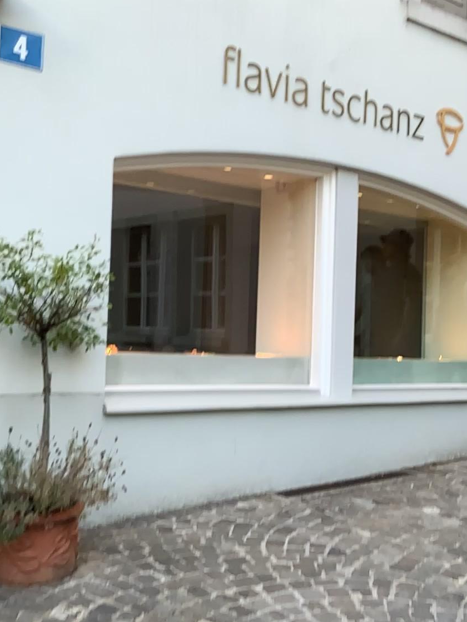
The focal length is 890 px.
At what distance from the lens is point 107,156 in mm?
4165

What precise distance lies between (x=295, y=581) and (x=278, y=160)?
227 cm

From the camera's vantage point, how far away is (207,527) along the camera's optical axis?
13.6 feet

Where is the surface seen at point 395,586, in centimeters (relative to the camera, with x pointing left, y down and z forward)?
(-63, 107, 344)

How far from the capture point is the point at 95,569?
359 centimetres

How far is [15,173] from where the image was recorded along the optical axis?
3888mm

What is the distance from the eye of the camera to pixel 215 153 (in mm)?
4537

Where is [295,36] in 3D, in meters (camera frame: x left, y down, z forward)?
(-0.34, -1.53, 4.94)

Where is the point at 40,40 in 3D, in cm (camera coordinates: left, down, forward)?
(85, -120, 397)

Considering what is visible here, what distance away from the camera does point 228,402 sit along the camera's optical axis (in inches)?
184

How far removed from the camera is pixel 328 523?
420 cm

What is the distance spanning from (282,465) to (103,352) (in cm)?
134

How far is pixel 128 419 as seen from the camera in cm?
428

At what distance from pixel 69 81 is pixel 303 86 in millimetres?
1447

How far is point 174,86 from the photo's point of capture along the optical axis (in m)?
4.43
